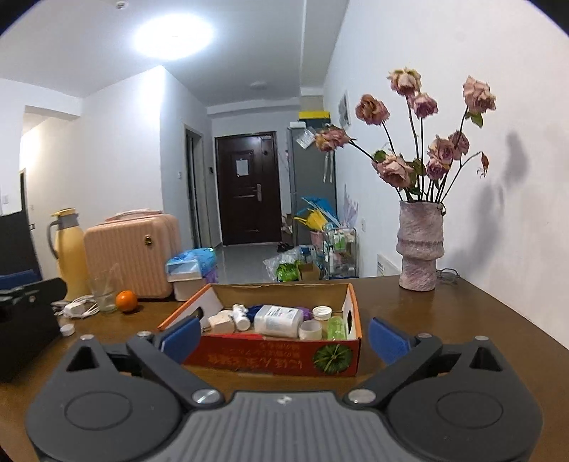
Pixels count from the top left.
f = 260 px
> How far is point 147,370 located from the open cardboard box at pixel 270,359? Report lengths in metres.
0.329 m.
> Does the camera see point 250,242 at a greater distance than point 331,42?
Yes.
